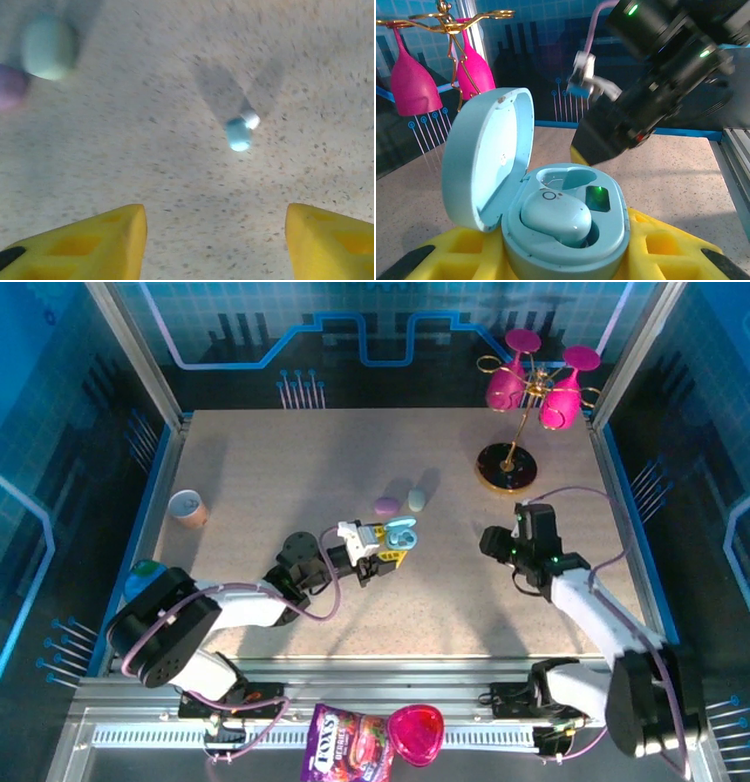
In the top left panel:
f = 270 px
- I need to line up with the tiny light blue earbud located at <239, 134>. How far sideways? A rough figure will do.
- 15 mm right
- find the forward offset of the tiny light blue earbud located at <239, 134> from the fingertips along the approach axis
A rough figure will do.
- 81 mm
